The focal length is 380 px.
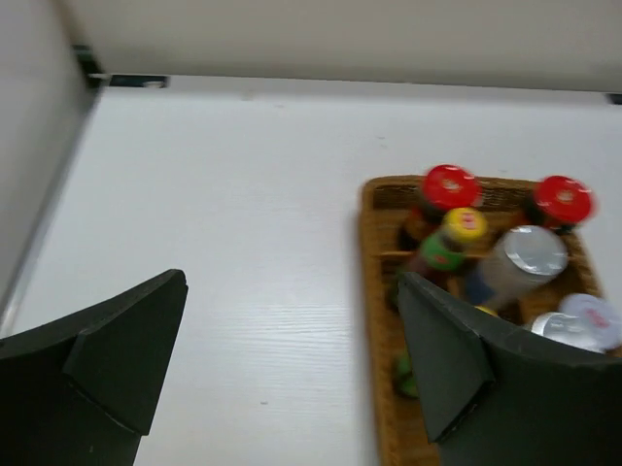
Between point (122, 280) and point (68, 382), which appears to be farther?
point (122, 280)

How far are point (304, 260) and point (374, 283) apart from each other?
11.6cm

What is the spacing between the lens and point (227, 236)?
549 mm

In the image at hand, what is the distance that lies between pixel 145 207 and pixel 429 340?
1.757 feet

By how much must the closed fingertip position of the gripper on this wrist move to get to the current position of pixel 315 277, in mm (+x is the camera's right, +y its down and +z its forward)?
(21, 39, 374)

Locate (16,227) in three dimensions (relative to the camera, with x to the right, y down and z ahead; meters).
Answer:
(-0.413, -0.013, 0.542)

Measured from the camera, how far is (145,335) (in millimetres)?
114

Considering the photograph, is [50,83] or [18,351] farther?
[50,83]

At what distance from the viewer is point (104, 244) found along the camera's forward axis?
53.4 cm

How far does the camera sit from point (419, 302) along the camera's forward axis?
4.82 inches

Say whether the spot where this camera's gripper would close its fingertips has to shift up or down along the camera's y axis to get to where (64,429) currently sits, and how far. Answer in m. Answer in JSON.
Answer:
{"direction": "down", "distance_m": 0.023}

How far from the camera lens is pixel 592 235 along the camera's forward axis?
58.1 centimetres

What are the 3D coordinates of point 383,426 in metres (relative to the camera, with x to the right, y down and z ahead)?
(0.081, 0.192, 0.383)

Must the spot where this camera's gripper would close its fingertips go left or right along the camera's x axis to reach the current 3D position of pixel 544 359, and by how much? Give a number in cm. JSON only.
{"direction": "right", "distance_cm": 4.6}

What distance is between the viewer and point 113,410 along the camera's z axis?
96 mm

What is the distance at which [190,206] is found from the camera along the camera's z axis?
572 millimetres

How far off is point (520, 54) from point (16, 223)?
2.938 ft

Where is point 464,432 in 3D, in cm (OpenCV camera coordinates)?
(3.7, 4.5, 8.8)

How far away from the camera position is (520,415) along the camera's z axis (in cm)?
6.5

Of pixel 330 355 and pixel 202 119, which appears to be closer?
pixel 330 355

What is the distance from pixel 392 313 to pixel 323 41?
49.1 cm

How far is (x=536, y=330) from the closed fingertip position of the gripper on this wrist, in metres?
0.298

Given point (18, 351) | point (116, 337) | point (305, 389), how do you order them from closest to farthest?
point (18, 351) < point (116, 337) < point (305, 389)

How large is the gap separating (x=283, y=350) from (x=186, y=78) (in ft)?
1.777

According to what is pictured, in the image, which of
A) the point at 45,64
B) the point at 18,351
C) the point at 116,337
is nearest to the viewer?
the point at 18,351

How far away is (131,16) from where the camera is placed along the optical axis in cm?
63.7

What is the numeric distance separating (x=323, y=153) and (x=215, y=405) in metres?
0.411
